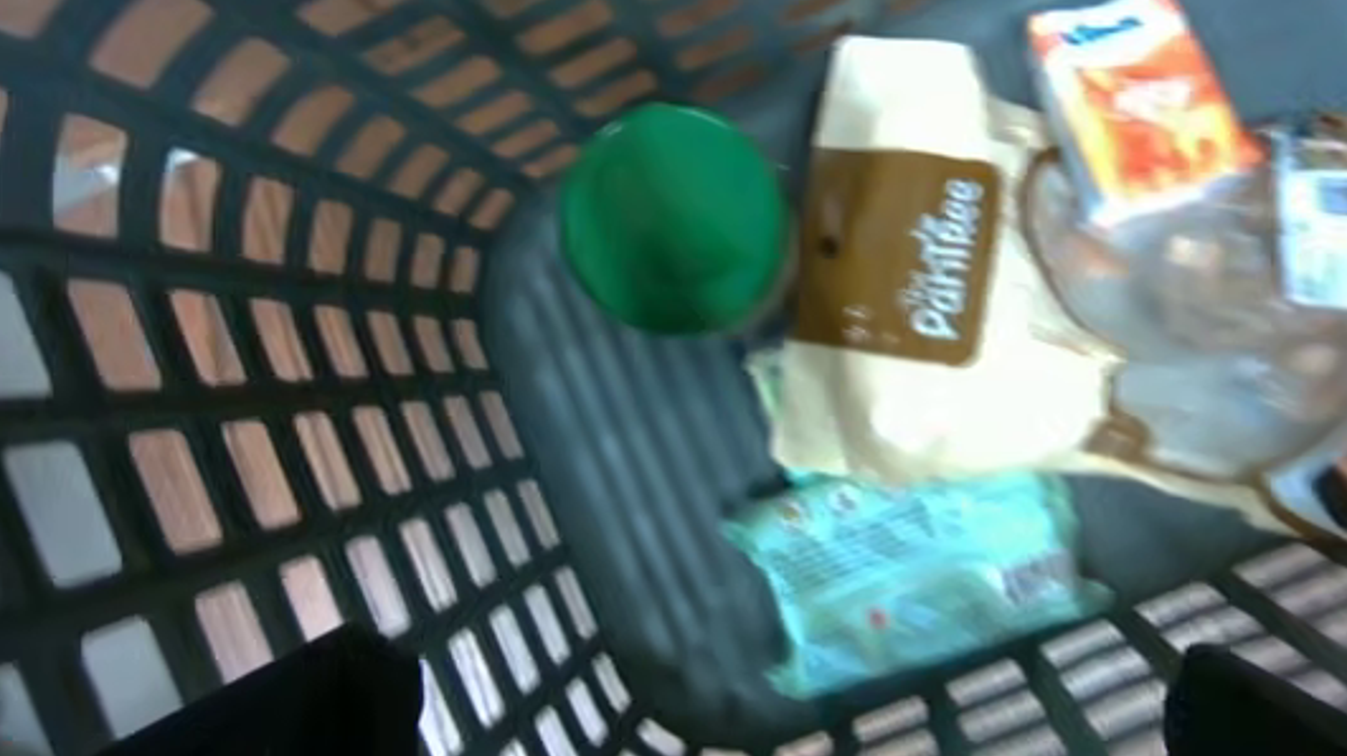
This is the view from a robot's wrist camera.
- Right or left: which direction should I push the orange carton at (x=1135, y=97) to widen its gap from the photo's centre line?
- Right
- To bring the teal packet at (x=909, y=572) toward the green lid, should the gripper drag it leftward in the image?
- Yes
- With pixel columns counted from the left edge, is the orange carton at (x=1135, y=97)'s column minus the centre column negative or positive?
- Positive
- If I drag the green lid straight toward the teal packet at (x=909, y=572), which way does it move in the image, left or right?
- Right
